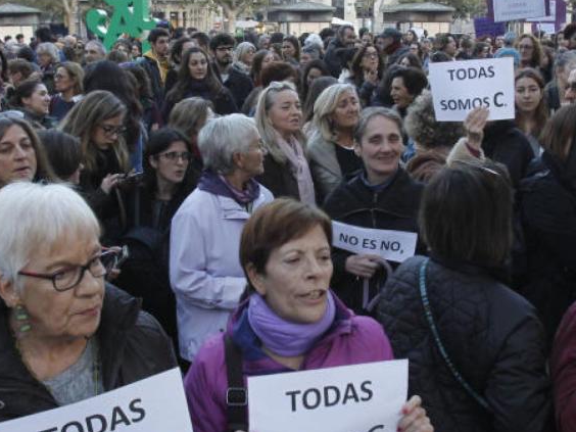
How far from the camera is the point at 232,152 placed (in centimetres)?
424

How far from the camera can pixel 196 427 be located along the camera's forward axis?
2.53 m

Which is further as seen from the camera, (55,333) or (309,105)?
(309,105)

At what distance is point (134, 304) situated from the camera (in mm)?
2493

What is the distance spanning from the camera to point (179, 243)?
4072mm

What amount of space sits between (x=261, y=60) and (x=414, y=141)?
506 cm

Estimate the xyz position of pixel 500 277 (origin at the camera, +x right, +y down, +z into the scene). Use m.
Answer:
(0.69, 0.20, 2.77)

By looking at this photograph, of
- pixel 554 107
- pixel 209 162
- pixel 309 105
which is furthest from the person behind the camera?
pixel 554 107

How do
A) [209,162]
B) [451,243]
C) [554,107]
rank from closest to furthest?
[451,243] < [209,162] < [554,107]

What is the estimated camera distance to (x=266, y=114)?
5.66 m

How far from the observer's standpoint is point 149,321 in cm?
258

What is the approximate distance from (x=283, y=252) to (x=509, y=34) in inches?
573

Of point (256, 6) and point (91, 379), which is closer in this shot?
point (91, 379)

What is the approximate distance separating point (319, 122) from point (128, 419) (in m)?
3.97

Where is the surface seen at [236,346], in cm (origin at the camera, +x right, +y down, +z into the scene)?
(-15, 39, 256)

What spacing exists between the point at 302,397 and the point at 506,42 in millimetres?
14158

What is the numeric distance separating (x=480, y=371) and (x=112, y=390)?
1.13 meters

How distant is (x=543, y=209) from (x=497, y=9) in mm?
7252

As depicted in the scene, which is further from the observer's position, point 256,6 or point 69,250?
point 256,6

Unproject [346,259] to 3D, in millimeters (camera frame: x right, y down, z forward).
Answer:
(290, 217, 4228)

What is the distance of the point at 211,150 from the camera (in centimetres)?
428

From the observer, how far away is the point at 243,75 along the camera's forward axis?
10588 mm

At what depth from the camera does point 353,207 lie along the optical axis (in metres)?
4.48
